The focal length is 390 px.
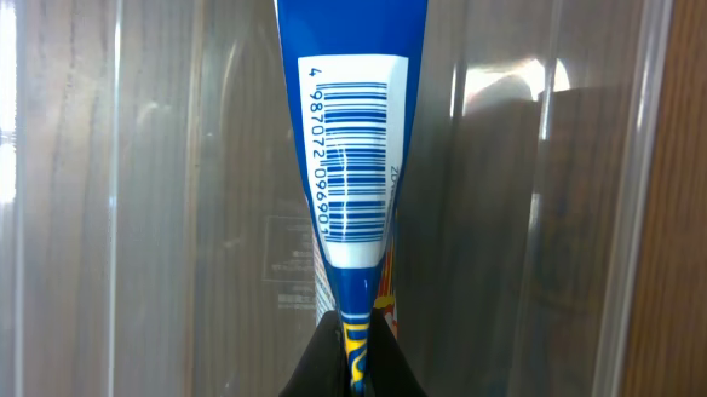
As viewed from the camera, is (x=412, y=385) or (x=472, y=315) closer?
(x=412, y=385)

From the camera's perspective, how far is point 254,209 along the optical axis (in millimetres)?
174

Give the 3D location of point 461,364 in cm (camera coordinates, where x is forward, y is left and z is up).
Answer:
(19.7, -5.5, -8.4)

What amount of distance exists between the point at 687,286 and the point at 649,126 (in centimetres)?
9.1

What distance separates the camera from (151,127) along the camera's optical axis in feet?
0.54

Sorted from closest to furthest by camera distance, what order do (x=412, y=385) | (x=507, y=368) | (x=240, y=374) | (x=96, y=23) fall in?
(x=412, y=385) → (x=96, y=23) → (x=240, y=374) → (x=507, y=368)

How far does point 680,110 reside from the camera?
202 millimetres

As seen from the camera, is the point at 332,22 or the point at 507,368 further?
the point at 507,368

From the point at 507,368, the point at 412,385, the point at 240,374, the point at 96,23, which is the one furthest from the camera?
the point at 507,368

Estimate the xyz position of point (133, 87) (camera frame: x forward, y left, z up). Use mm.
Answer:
(162, 91, 46)

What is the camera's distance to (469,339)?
0.645ft

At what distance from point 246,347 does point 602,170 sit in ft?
0.64

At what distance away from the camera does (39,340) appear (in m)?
0.17

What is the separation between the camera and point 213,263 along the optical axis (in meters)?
0.17

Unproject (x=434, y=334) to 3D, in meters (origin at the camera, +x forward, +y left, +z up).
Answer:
(0.193, -0.040, -0.067)

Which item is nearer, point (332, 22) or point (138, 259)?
point (332, 22)

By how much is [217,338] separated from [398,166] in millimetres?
141

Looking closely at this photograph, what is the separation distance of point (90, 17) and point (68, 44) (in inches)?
0.55

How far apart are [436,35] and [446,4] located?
0.01 m

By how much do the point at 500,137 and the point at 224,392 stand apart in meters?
0.18

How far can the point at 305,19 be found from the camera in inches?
2.89

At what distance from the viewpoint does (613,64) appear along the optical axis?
0.633 feet

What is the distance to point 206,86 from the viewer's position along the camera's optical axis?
6.53 inches
